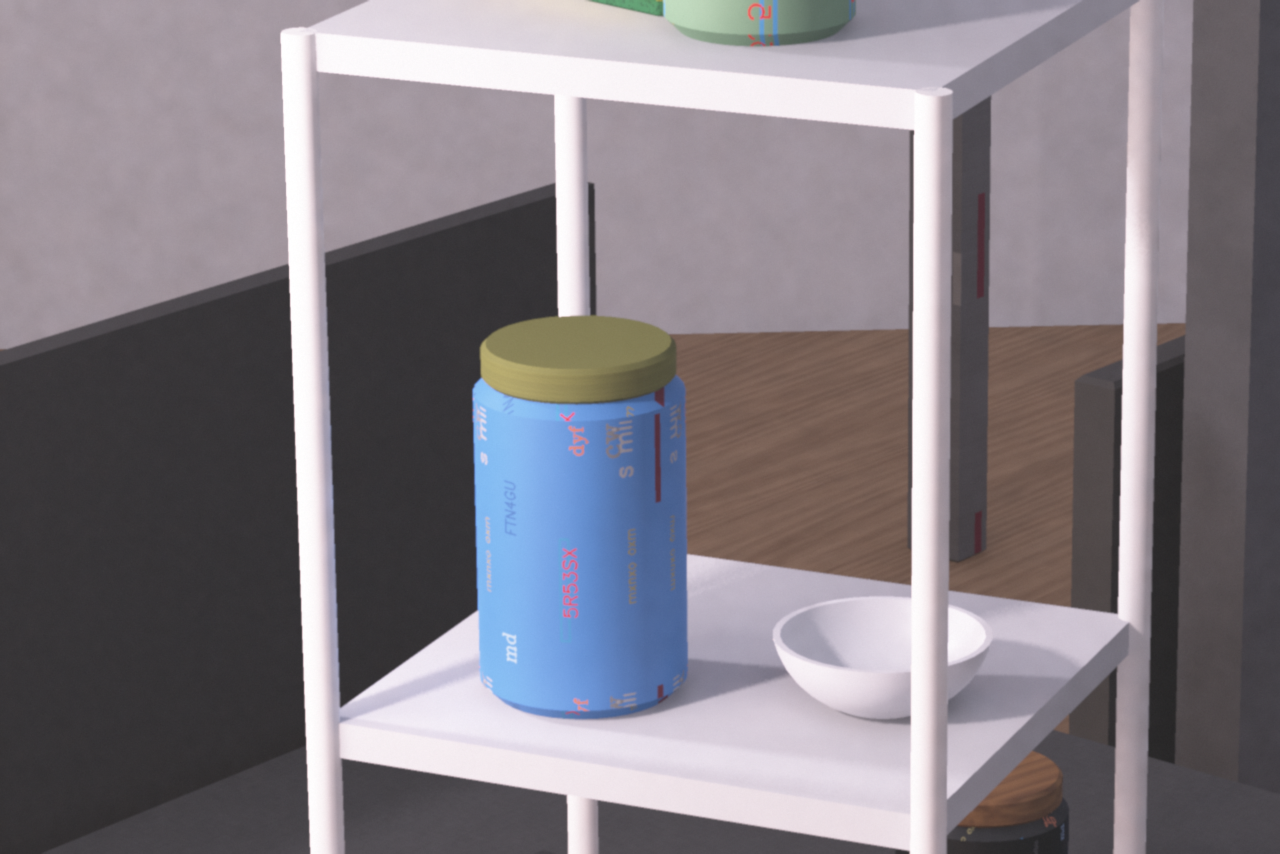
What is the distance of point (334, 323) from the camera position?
2.750m

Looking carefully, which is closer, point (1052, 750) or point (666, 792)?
point (666, 792)

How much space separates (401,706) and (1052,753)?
833 mm

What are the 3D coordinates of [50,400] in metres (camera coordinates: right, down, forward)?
(-0.321, -0.014, 2.589)

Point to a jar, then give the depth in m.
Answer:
[581, 516], 1.906 m

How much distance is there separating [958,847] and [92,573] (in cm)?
55.3

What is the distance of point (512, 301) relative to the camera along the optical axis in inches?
112.82

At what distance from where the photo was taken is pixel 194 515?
2.692 metres

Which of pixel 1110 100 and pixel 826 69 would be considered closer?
pixel 826 69

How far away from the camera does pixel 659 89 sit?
1795 mm

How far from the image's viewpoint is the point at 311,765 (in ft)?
6.374

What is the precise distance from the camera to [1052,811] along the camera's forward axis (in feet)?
7.805

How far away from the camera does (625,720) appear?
193.8 cm

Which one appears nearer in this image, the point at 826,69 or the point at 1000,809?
the point at 826,69

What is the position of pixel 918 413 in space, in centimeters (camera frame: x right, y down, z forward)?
(10.4, -0.5, 178.1)

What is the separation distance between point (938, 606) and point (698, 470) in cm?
334.0

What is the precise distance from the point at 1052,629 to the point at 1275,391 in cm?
122.7

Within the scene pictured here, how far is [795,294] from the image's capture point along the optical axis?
562.3 centimetres
